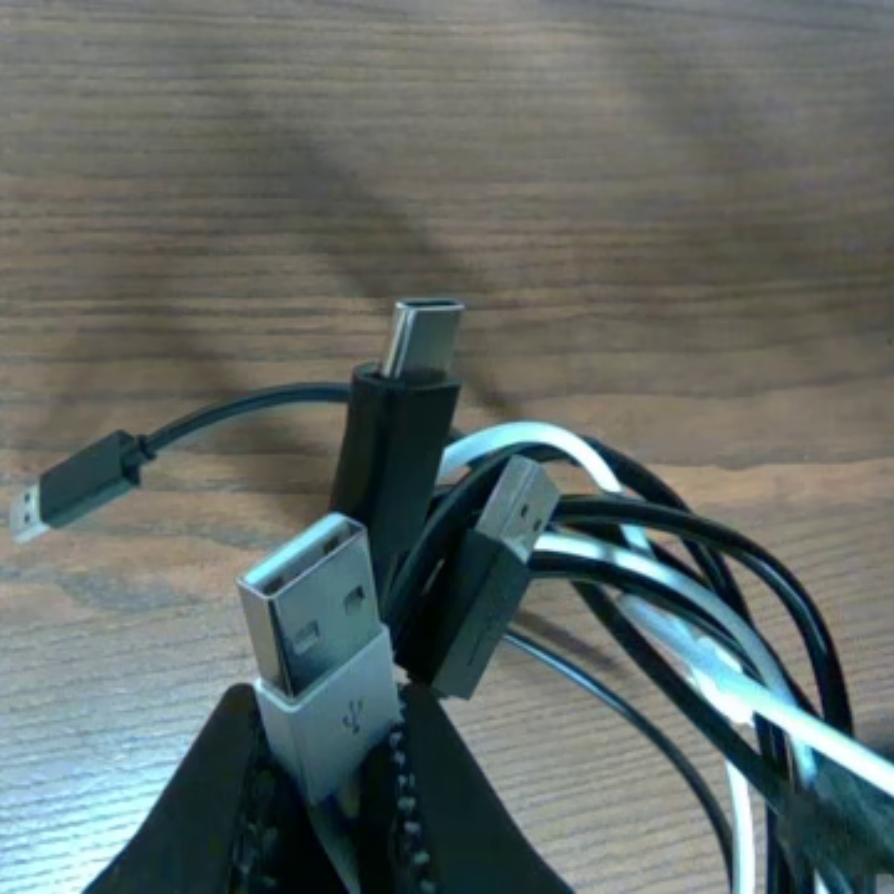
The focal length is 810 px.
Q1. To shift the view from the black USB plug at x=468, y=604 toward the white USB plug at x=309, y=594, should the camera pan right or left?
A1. left

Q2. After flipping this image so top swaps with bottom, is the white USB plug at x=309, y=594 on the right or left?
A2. left

